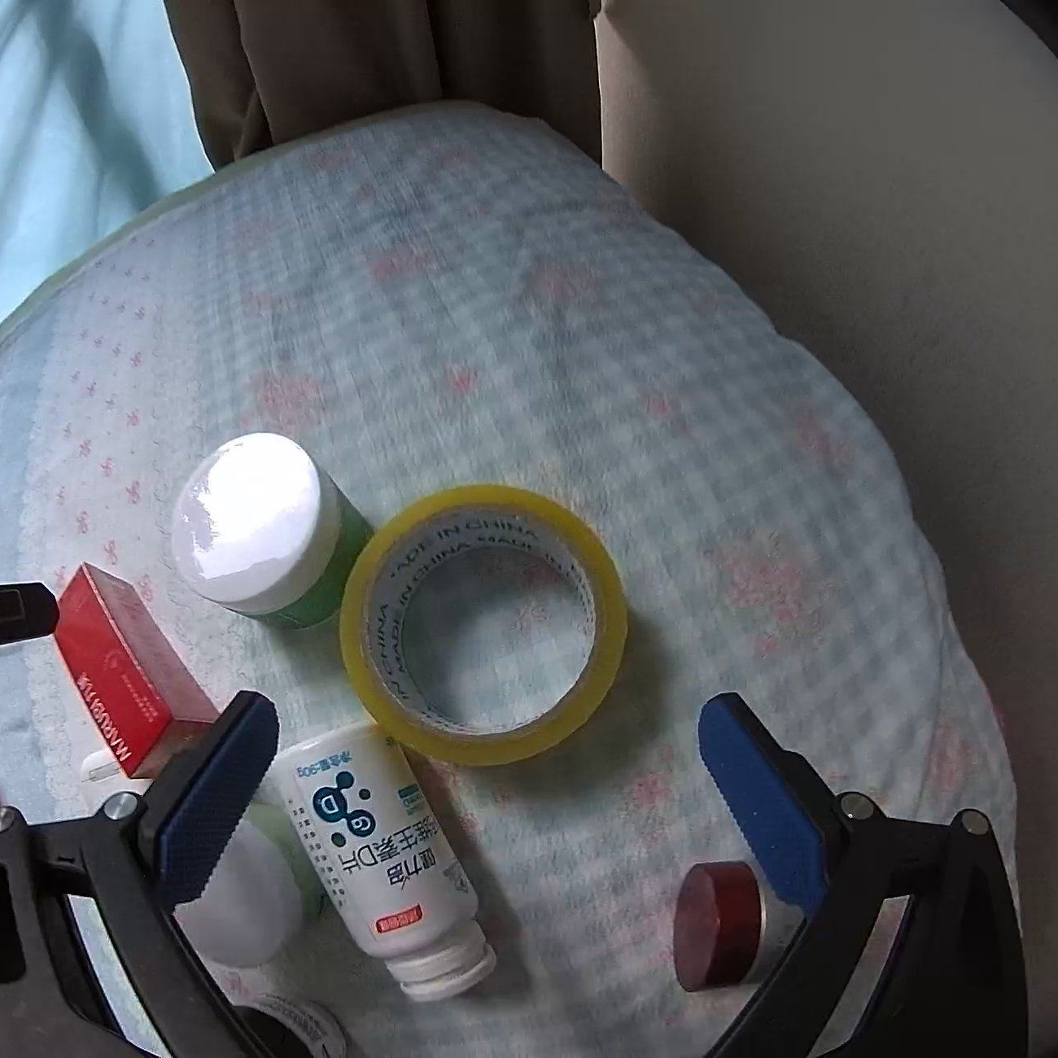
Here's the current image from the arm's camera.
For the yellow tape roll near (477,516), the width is 4 in.
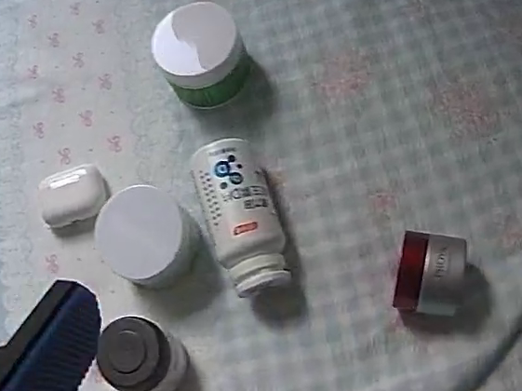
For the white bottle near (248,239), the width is 2 in.
